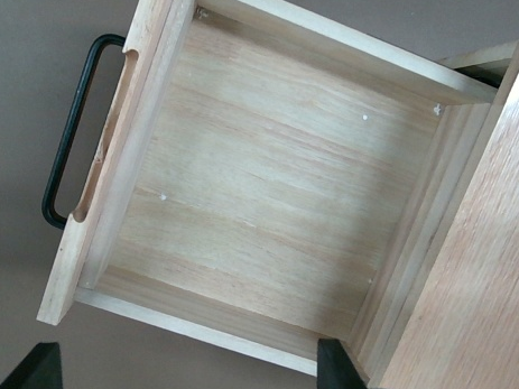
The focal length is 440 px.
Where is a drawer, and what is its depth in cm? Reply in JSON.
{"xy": [286, 159], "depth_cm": 43.1}
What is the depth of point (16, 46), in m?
0.592
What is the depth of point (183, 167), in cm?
42.5
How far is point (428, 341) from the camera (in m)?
0.345
